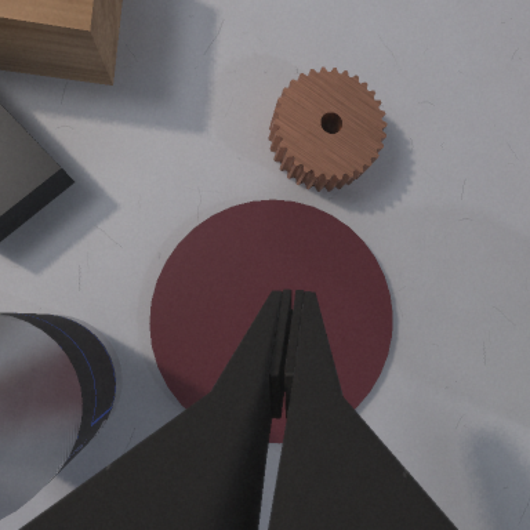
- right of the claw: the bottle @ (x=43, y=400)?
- nope
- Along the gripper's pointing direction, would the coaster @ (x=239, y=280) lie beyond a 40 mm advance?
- yep
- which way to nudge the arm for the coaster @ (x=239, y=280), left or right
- left
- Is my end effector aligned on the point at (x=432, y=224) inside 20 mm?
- nope
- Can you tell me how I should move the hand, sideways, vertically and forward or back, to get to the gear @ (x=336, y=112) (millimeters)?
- right: 7 mm, up: 10 mm, forward: 110 mm
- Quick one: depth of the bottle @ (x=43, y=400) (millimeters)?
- 130 mm
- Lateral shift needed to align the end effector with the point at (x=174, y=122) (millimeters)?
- left: 55 mm
